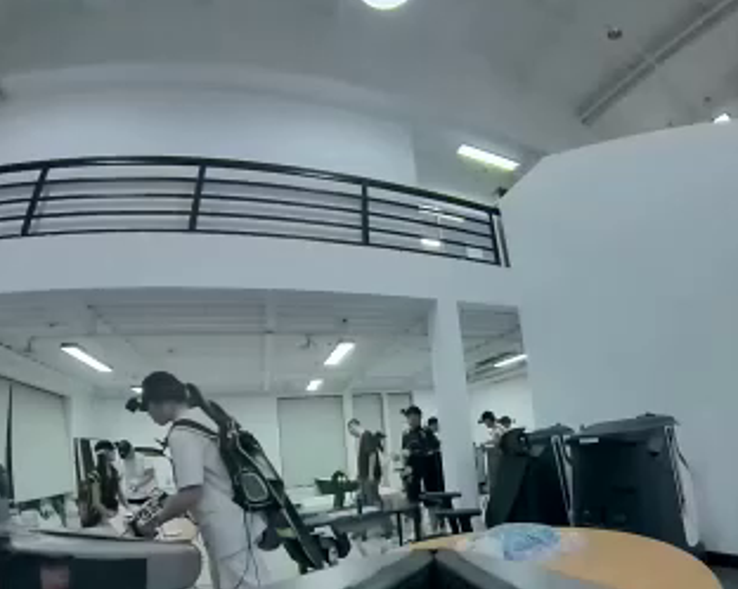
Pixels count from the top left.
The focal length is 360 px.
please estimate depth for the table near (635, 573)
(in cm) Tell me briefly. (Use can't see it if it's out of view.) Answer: The table near (635, 573) sits about 51cm away.
